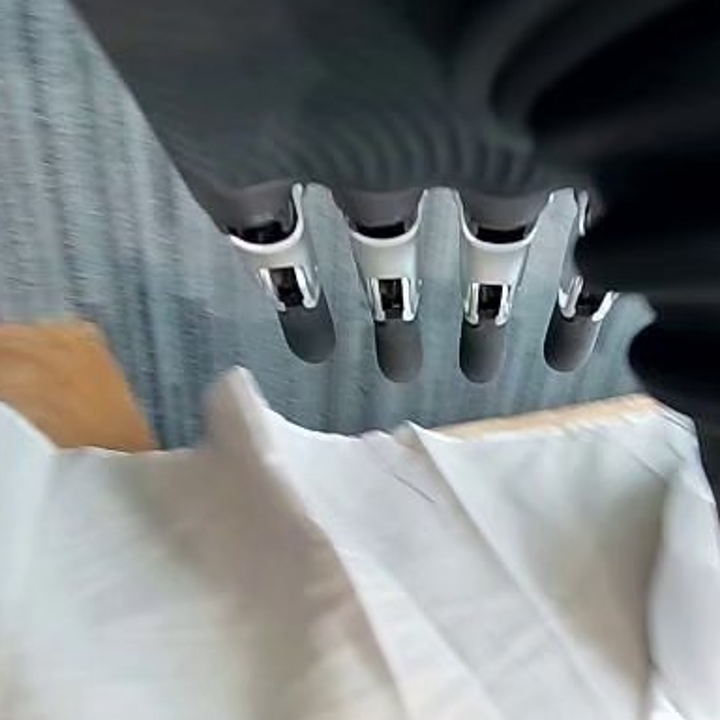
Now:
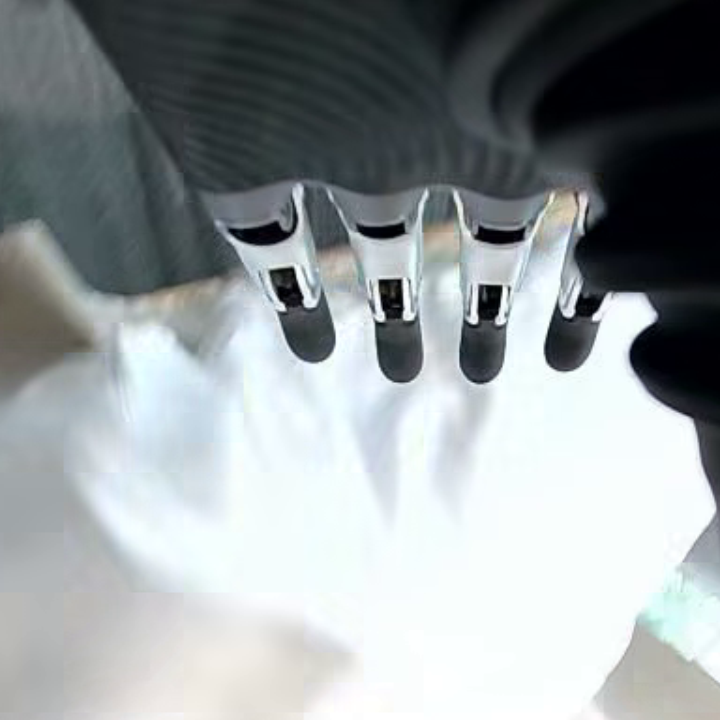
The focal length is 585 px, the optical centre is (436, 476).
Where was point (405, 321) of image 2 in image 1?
on the gripper
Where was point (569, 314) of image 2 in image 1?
on the gripper
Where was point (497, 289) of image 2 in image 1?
on the gripper
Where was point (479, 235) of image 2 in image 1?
on the gripper
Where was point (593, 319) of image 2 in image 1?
on the gripper
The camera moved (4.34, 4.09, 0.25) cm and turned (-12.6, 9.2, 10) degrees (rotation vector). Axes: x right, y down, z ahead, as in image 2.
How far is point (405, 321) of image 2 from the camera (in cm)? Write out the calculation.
Same point in image 1: it moves with the camera, so can't triangulate
Depth by eye ~ 16.5 cm
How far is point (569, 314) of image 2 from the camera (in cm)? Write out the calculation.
Same point in image 1: it moves with the camera, so can't triangulate
Depth by eye ~ 16.2 cm
